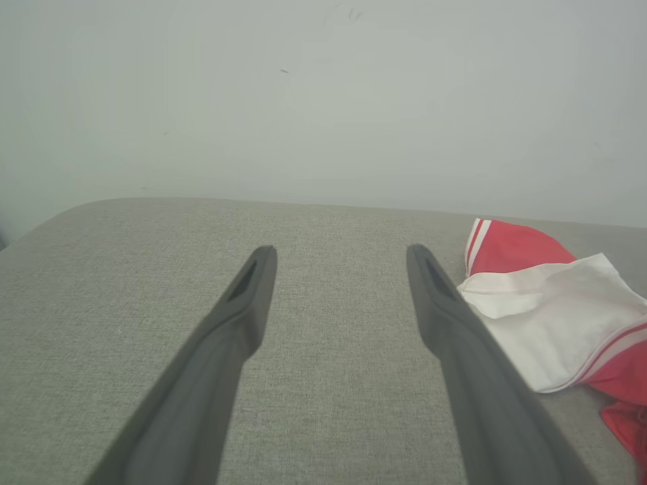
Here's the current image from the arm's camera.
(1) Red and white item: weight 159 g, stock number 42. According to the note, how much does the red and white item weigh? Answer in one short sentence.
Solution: The red and white item weighs 159 g.
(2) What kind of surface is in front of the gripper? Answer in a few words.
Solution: A grey, fabric-like surface
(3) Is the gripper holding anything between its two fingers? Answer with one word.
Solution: No
(4) Seen from the camera, which is farther off, the point at x=244, y=174 or the spot at pixel x=598, y=322? Tell me briefly.
Solution: The point at x=244, y=174 is the farther one.
(5) Is it the point at x=168, y=269 or the point at x=158, y=102 that's farther from the camera? Tell me briefly.
Solution: The point at x=158, y=102, it's more distant.
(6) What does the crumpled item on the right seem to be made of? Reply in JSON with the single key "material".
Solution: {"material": "fabric"}
(7) Give the 3D distance separating the point at x=244, y=174 and the spot at pixel x=598, y=322. Tell me briefly.
Solution: Straight line: 56.9 cm.
